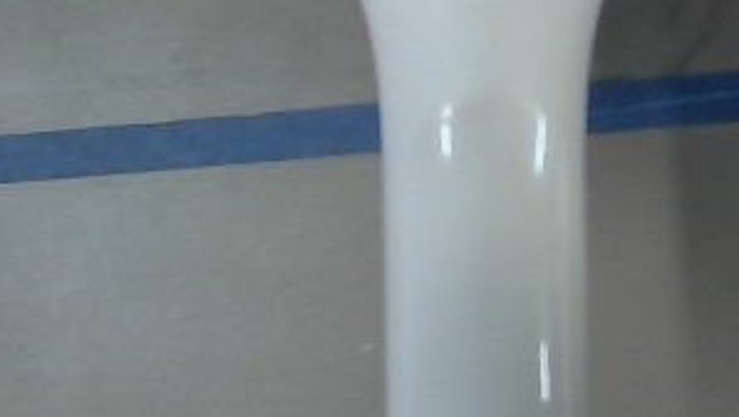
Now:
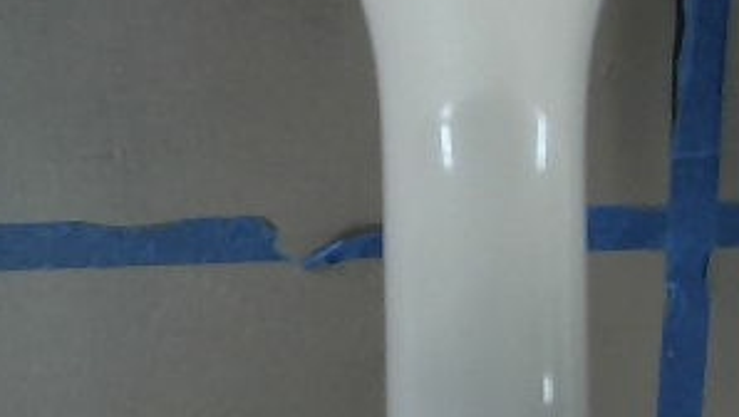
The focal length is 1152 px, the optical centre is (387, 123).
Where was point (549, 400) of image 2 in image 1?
moved
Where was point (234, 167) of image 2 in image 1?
out of view
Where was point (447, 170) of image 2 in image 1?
moved
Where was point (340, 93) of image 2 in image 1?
out of view
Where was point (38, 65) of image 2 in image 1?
out of view
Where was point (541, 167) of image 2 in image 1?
moved
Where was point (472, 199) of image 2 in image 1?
moved
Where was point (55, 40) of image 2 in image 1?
out of view
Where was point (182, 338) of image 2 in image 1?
out of view
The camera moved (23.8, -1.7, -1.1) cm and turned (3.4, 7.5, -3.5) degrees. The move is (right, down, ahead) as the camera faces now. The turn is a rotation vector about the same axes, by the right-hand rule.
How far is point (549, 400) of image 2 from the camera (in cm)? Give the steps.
Match in image 1: it moved, so can't triangulate
Depth ≈ 12.6 cm
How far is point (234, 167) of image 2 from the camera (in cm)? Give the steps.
Match in image 1: out of view, so can't triangulate
Depth ≈ 22.5 cm
